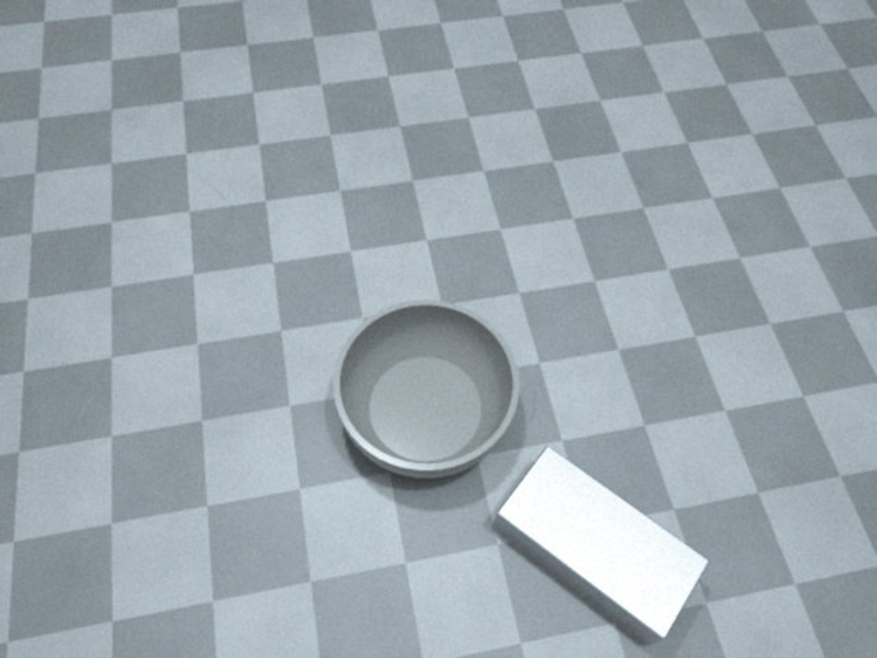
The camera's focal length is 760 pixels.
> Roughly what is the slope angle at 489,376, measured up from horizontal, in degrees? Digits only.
59
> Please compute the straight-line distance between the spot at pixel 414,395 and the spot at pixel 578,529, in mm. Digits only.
109
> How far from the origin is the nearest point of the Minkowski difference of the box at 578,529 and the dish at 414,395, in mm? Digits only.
19
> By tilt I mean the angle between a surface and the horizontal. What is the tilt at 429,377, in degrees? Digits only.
0
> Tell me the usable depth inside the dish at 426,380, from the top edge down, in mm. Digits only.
34
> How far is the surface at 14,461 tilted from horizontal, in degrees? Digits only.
0
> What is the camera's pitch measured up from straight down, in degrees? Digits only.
28
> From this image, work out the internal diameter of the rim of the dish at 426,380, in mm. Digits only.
83
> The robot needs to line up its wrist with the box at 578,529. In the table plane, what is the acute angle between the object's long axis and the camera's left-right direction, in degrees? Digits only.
38
